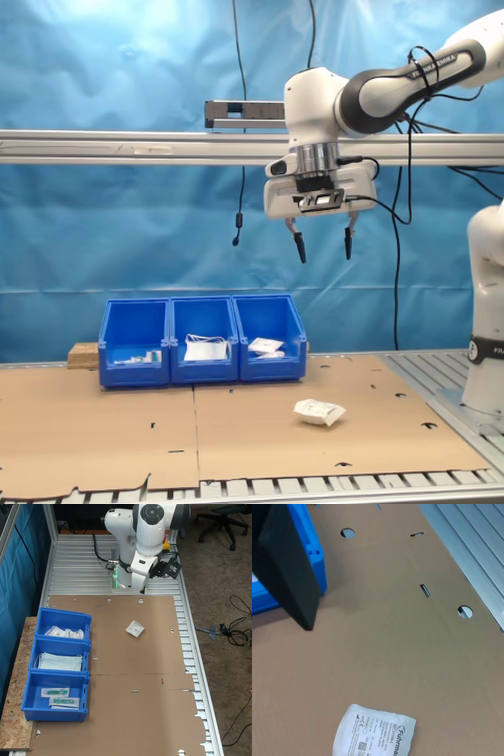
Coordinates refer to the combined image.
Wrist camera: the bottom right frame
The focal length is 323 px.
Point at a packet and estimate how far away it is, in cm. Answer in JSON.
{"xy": [374, 732], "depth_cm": 36.9}
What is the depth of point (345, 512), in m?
0.600
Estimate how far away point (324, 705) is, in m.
0.406
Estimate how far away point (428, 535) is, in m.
0.597
